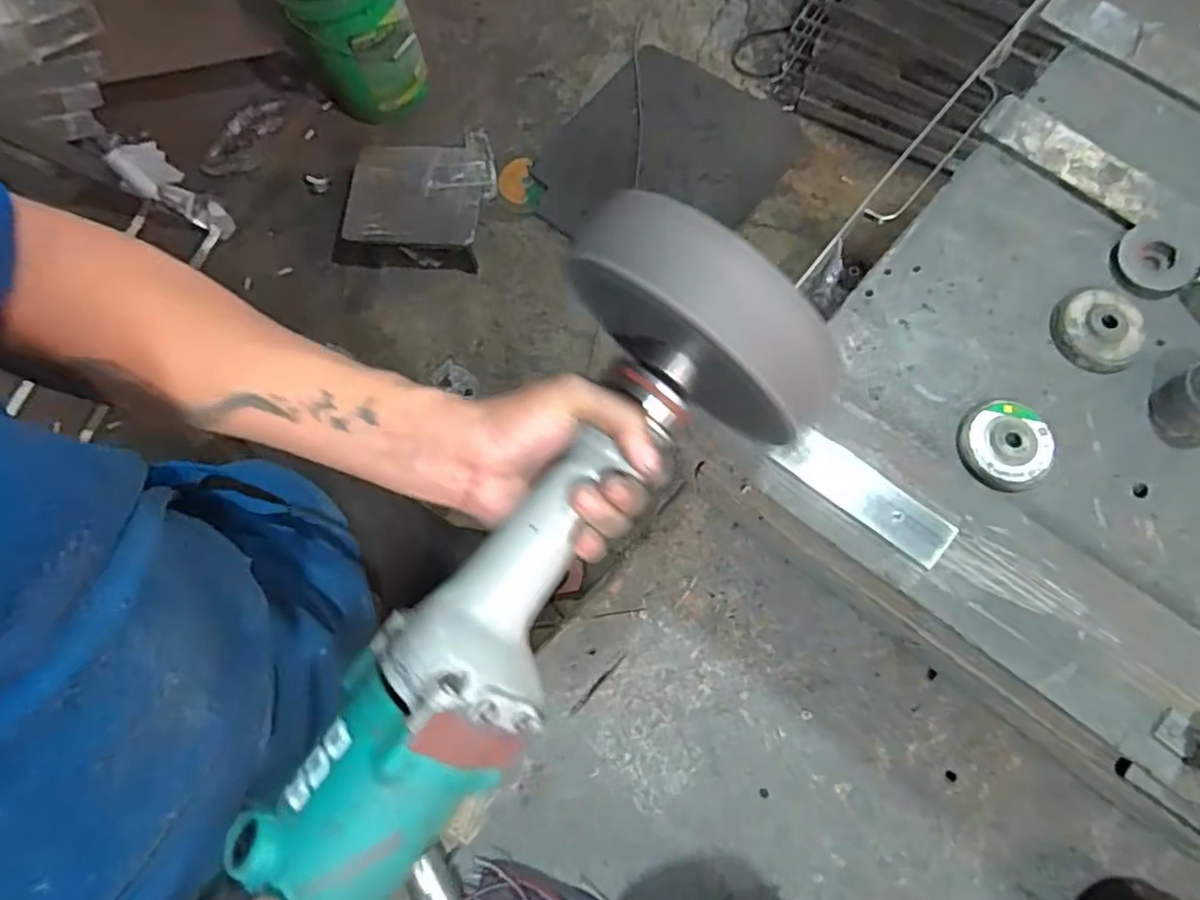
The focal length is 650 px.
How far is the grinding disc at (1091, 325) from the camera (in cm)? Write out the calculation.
Endpoints: (1050, 331), (1146, 331)
Real size ≈ 9.3 cm
Size in the image = 1146 − 1050 = 96 px
Distance = focal length × real size / size in the image = 650 × 9.3 / 96 = 63.0 cm
